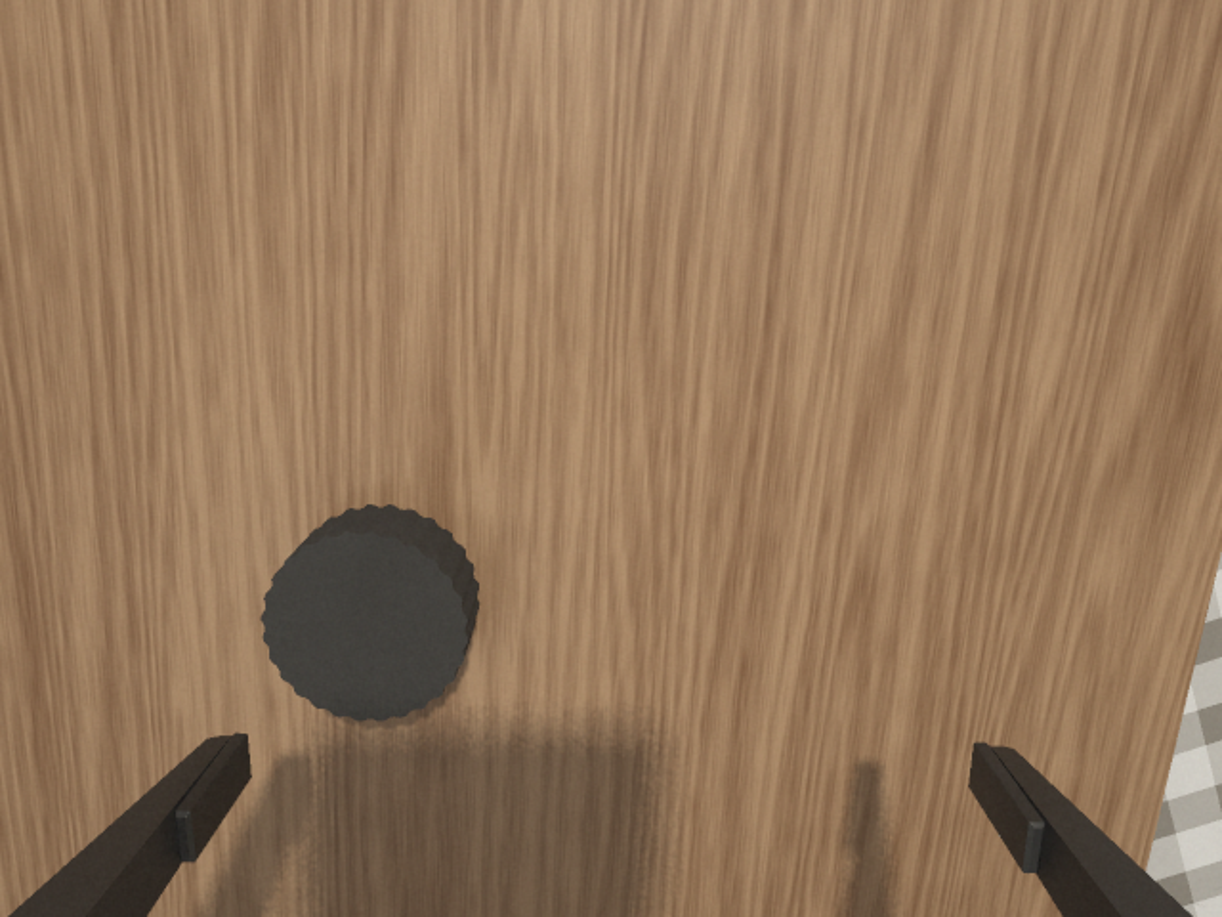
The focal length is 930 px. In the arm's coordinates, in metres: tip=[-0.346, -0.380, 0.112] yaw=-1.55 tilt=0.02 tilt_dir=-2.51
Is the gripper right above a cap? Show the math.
Cap: at (373, 614)
Spot straight below the gripper: (609, 618)
Offset right in the image ≈ -0.038 m
Offset up in the image ≈ 0.007 m
Image right, in the arm's axes = (cos(yaw), sin(yaw)) = (cos(-1.55), sin(-1.55)) = (0.021, -1.000)
Image up, in the arm's axes = (-sin(yaw), cos(yaw)) = (1.000, 0.021)
Move = offset right · image right + offset up · image up = -0.038 · (0.021, -1.000) + 0.007 · (1.000, 0.021) = (0.006, 0.038) m
Target = tip + move = (-0.346, -0.380) + (0.006, 0.038) = (-0.340, -0.342) m
Length of the move = √(0.006² + 0.038²) = 0.038 m
Lined up (within 0.02 m)? 0.038 ≥ 0.02, so no
